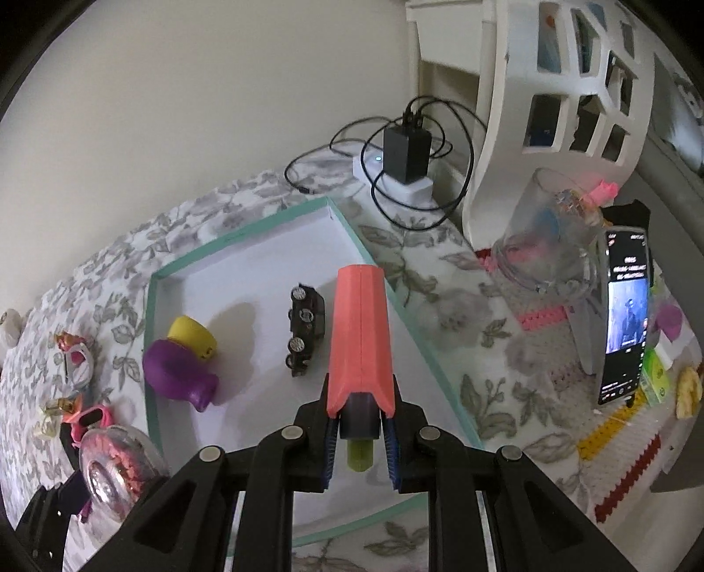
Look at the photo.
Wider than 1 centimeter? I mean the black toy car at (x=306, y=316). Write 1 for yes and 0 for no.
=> 1
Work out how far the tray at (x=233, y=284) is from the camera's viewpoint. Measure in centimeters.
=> 25.8 centimeters
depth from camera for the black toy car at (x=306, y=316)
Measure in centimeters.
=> 19.8 centimeters
